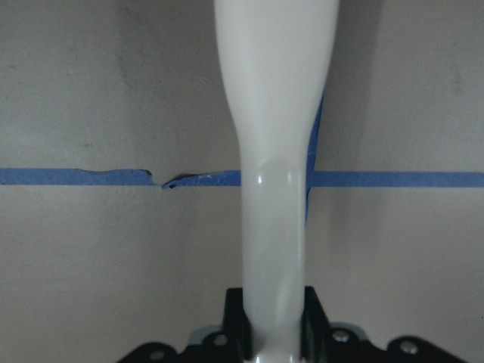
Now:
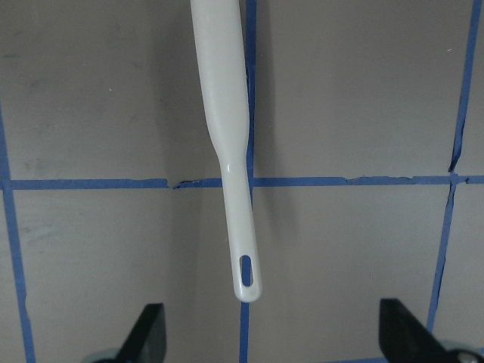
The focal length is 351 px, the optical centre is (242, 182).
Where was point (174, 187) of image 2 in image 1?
[164, 186]
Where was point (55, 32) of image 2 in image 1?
out of view
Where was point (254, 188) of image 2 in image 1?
[313, 189]
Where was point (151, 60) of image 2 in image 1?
out of view
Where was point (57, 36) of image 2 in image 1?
out of view
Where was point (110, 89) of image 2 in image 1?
out of view
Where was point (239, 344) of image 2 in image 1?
out of view
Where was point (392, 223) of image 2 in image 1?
out of view
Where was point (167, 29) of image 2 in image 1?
out of view
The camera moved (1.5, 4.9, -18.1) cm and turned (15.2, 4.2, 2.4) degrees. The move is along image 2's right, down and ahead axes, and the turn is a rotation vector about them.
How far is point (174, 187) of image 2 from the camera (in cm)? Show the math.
In image 1: (164, 186)
Lens distortion: small
With the camera's turn undone = (164, 186) rotated by (-15.2, -4.2, -2.4) degrees = (135, 287)
Disparity in y = 287 - 187 = 100 px
Pixels from centre = 287 - 182 = 105 px
Depth = (focal length * move down - pixels from centre * move ahead) / disparity = (351 * 4.9 - 105 * (-18.1)) / 100 = (1719.9 - (-1900.5)) / 100 = 3620.4 / 100 = 36.2 cm
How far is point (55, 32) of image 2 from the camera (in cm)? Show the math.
In image 1: out of view, so can't triangulate
Depth ~ 31.9 cm
